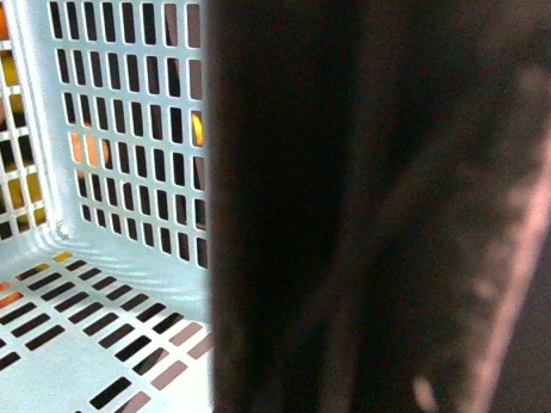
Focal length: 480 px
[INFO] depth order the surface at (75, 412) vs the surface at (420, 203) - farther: The surface at (75, 412)
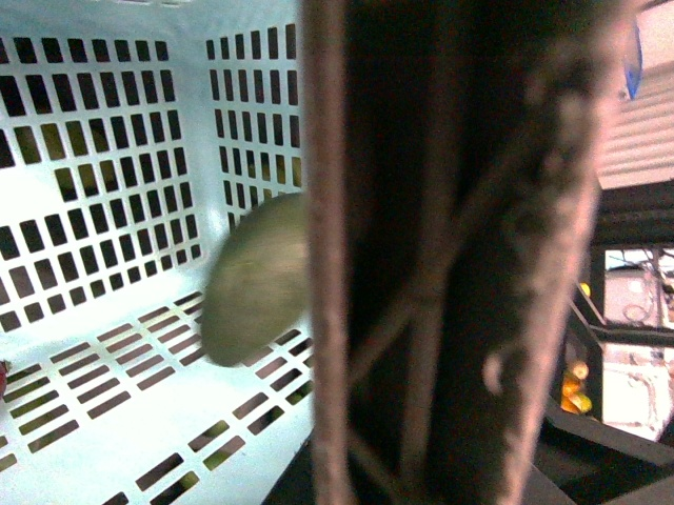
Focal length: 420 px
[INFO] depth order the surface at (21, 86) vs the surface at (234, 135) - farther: The surface at (234, 135)
